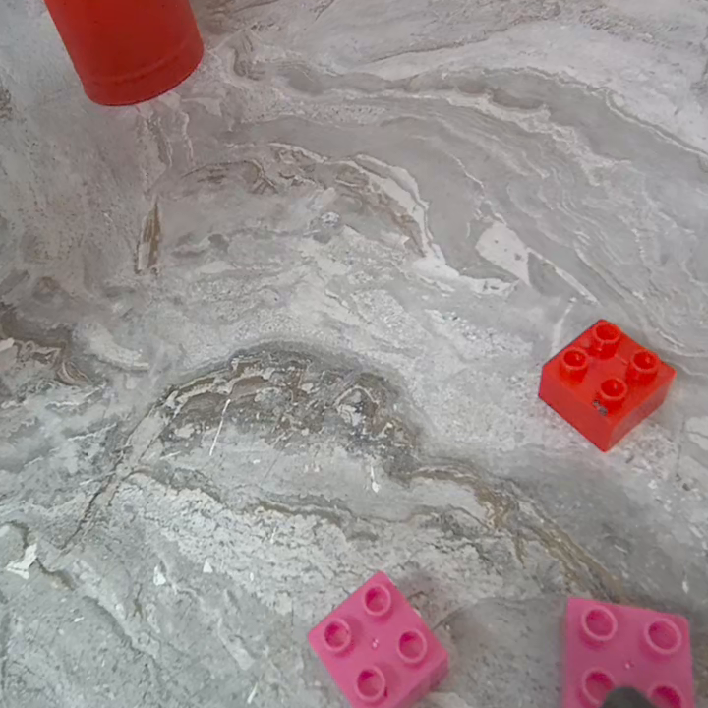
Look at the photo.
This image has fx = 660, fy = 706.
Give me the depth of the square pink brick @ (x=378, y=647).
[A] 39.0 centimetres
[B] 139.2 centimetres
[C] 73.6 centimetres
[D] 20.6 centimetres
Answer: D
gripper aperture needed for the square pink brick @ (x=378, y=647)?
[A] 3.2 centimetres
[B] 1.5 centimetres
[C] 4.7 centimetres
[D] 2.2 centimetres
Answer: A
